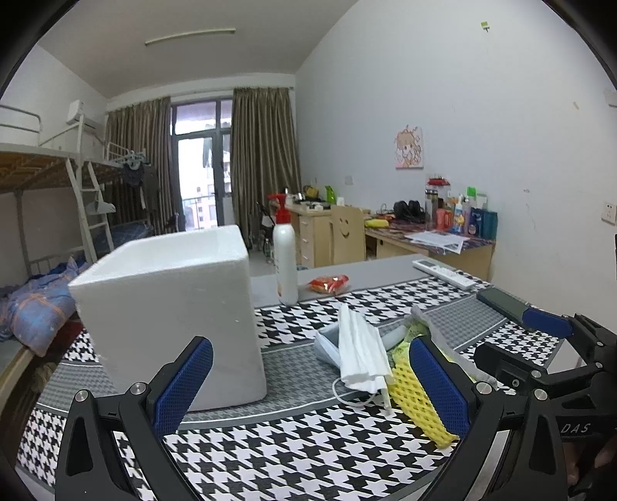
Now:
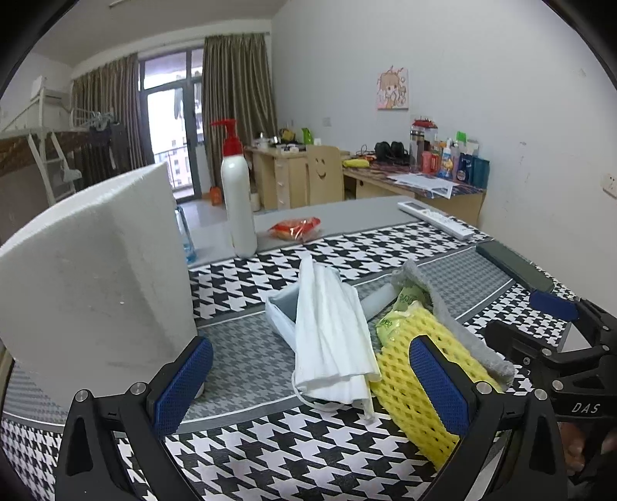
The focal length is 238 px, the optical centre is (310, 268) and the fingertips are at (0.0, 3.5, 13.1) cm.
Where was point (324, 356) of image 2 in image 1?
[358, 363]
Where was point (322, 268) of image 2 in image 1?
[354, 312]
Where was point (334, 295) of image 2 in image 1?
[363, 329]
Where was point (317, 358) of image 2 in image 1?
[355, 363]
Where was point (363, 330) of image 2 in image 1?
[382, 352]
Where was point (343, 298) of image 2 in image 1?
[369, 332]
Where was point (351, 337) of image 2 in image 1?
[375, 354]
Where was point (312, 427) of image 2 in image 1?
[347, 417]
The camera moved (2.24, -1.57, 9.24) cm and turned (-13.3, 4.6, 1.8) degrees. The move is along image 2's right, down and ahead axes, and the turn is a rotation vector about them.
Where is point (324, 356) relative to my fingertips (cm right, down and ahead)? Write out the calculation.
Match in image 1: (358, 363)
Lens distortion: too large to triangulate
Depth ~ 14.1 cm
Right of the camera ~ 0.9 cm
Down from the camera ~ 5.5 cm
From the fingertips = (right, down, depth) - fingertips = (0.9, 5.5, 14.1) - (0.0, 3.5, 13.1) = (0.9, 2.0, 1.0) cm
Between the fingers? no
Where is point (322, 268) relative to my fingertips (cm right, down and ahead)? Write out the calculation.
Match in image 1: (354, 312)
Lens distortion: too large to triangulate
Depth ~ 22.4 cm
Right of the camera = (x - centre x) * depth / focal length = (322 - 310) * 22.4 / 238 = 1.1 cm
Down from the camera = (y - centre y) * depth / focal length = (268 - 268) * 22.4 / 238 = 0.0 cm
From the fingertips = (right, down, depth) - fingertips = (1.1, 0.0, 22.4) - (0.0, 3.5, 13.1) = (1.1, -3.5, 9.3) cm
Between the fingers? no
